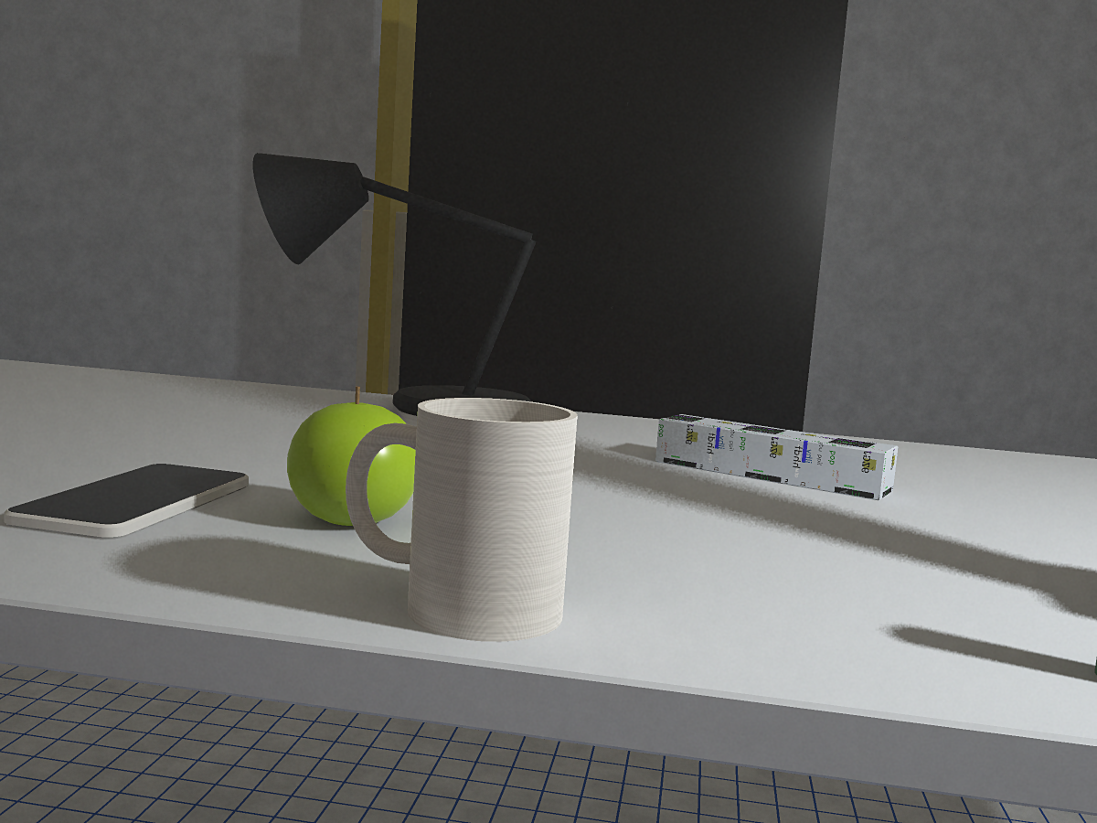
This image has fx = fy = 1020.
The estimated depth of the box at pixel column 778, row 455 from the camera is eighty-one centimetres.
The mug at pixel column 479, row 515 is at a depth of forty-three centimetres.
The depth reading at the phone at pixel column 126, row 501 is fifty-nine centimetres.
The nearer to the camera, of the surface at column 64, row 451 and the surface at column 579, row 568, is the surface at column 579, row 568.
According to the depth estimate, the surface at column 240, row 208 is three hundred fifty-eight centimetres from the camera.
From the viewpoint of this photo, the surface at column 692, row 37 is one hundred ninety-four centimetres away.
